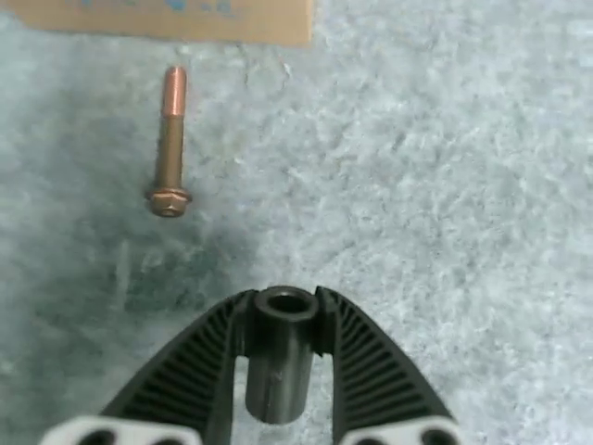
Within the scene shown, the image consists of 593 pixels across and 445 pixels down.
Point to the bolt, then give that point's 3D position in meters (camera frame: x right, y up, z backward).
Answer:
(169, 139), at (-0.064, 0.039, -0.196)

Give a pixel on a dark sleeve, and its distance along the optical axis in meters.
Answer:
[279, 356], 0.110 meters

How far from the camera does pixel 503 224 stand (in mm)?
188

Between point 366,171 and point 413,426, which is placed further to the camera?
point 366,171

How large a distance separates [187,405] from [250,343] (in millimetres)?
33

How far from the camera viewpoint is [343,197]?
19.4 centimetres

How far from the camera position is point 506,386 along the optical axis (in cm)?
17.4

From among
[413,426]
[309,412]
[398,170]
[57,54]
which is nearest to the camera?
[413,426]

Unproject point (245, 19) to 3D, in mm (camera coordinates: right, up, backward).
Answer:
(-29, 94, -194)

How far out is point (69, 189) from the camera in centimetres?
20.2

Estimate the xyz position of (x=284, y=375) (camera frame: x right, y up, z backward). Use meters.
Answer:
(-0.006, -0.041, -0.113)

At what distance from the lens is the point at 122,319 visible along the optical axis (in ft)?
0.62

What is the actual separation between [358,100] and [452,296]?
0.10 metres

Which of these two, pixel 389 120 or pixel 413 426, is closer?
pixel 413 426

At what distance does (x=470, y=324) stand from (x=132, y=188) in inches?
6.55

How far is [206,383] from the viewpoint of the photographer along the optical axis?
8.6 centimetres

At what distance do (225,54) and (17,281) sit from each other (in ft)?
0.48

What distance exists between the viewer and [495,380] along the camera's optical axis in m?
0.17

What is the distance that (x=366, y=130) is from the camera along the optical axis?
201mm
